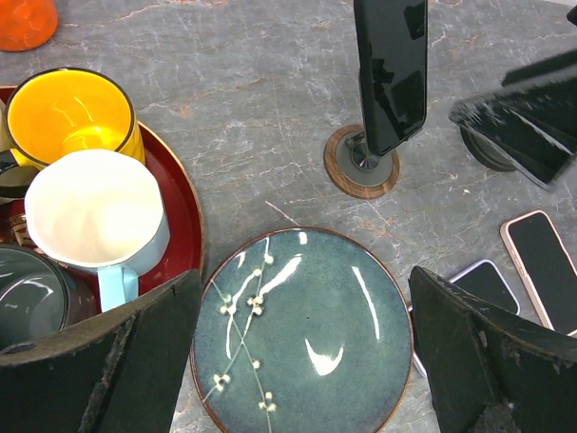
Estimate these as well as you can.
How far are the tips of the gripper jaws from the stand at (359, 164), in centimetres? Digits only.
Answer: 29.7
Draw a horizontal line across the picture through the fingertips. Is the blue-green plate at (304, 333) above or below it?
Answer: below
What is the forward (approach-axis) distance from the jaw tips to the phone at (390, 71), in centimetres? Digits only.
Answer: 22.3
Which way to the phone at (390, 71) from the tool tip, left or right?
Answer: right
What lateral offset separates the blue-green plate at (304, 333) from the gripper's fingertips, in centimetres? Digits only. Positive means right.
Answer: -0.3
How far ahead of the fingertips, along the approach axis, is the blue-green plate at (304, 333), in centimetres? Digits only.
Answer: 7.3
